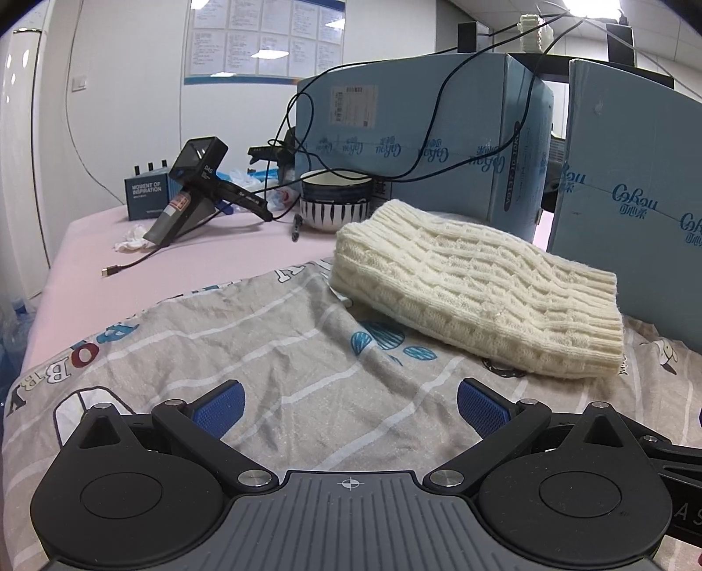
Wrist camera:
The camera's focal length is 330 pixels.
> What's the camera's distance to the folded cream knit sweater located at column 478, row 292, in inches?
9.2 inches
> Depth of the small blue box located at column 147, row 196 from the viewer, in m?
0.656 metres
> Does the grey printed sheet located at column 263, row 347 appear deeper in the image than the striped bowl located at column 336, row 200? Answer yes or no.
no
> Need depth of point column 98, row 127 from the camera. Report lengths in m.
1.326 metres
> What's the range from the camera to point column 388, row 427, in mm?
163 millimetres
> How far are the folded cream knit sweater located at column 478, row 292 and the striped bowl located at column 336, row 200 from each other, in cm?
30.3 centimetres
